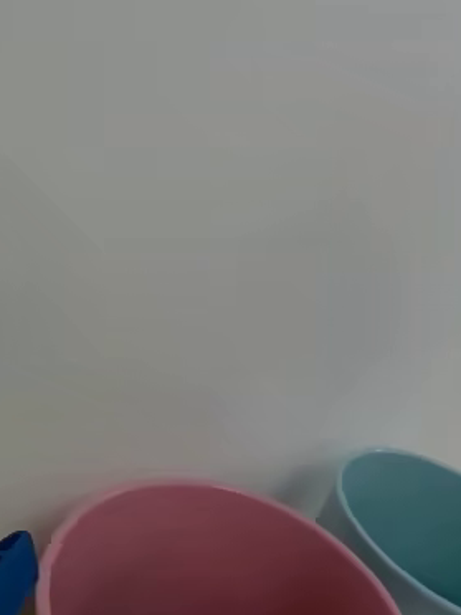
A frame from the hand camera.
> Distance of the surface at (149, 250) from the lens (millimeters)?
around 277mm
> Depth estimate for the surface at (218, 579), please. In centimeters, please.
around 33.9cm
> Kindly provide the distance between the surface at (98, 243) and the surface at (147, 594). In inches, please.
around 7.4in
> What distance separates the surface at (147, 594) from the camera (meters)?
around 0.331m
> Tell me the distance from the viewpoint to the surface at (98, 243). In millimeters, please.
around 261mm
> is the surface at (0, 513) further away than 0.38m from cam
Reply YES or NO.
NO
